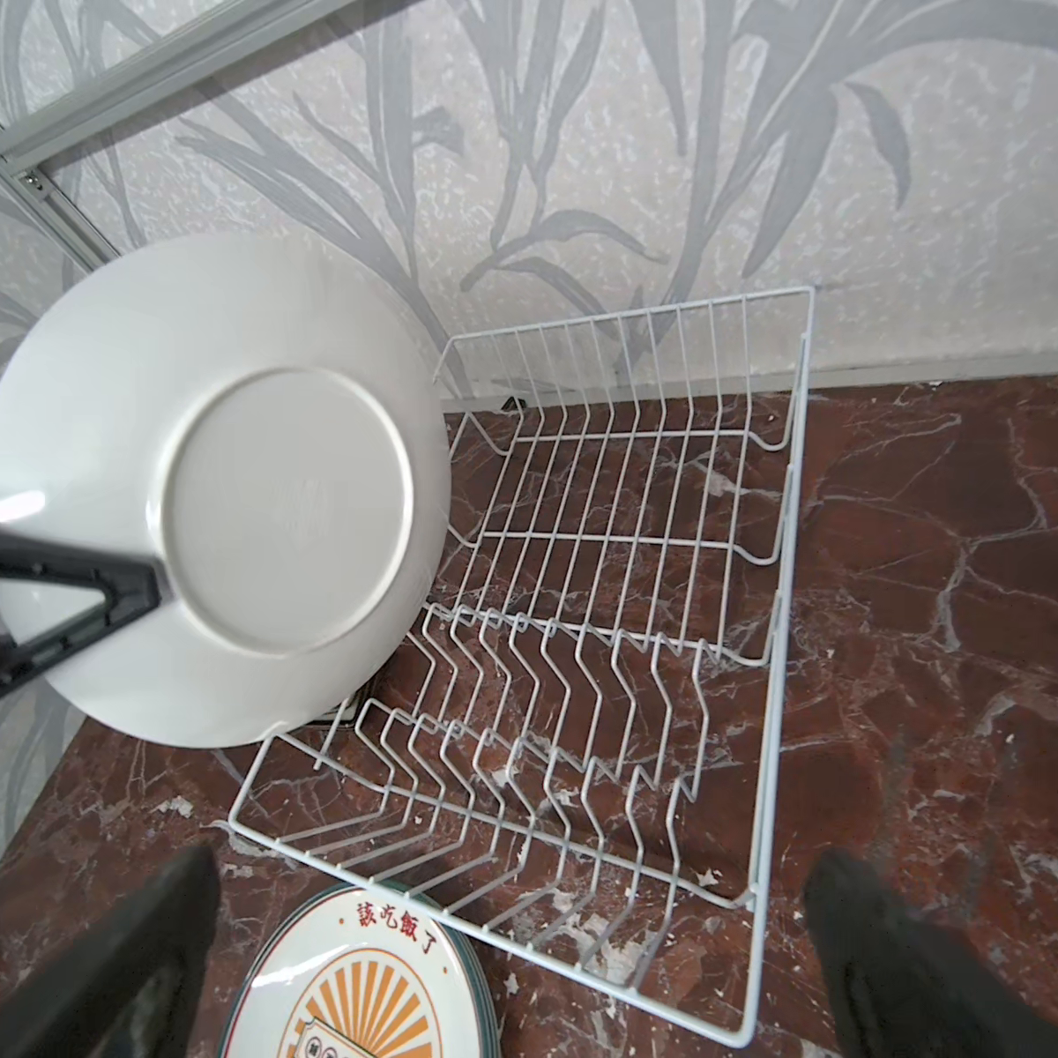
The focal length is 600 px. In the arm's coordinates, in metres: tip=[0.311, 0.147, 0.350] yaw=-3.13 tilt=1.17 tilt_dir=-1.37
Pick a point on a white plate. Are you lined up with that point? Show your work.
White plate: pixel (216, 420)
Where the gripper would land if it went straight down: (734, 986)
Offset right in the picture: about -0.105 m
Offset up in the picture: about 0.141 m
Picture right, in the arm's axes = (cos(yaw), sin(yaw)) = (cos(-3.13), sin(-3.13)) = (-1.000, -0.012)
Picture up, in the arm's axes = (-sin(yaw), cos(yaw)) = (0.012, -1.000)
Move = offset right * picture right + offset up * picture up = -0.105 * (-1.000, -0.012) + 0.141 * (0.012, -1.000) = (0.107, -0.140) m
New position = tip + move = (0.311, 0.147) + (0.107, -0.140) = (0.418, 0.007) m
Distance to move = sqrt(0.107^2 + (-0.140)^2) = 0.176 m
Lined up (within 0.02 m)? 0.176 >= 0.02, so no
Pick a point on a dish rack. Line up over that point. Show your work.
Dish rack: pixel (539, 791)
Where the gripper would land if it went straight down: (734, 986)
Offset right in the picture: about -0.115 m
Offset up in the picture: about 0.115 m
Picture right, in the arm's axes = (cos(yaw), sin(yaw)) = (cos(-3.13), sin(-3.13)) = (-1.000, -0.012)
Picture up, in the arm's axes = (-sin(yaw), cos(yaw)) = (0.012, -1.000)
Move = offset right * picture right + offset up * picture up = -0.115 * (-1.000, -0.012) + 0.115 * (0.012, -1.000) = (0.116, -0.114) m
New position = tip + move = (0.311, 0.147) + (0.116, -0.114) = (0.427, 0.033) m
Distance to move = sqrt(0.116^2 + (-0.114)^2) = 0.163 m
Lined up already (within 0.02 m)? 0.163 >= 0.02, so no
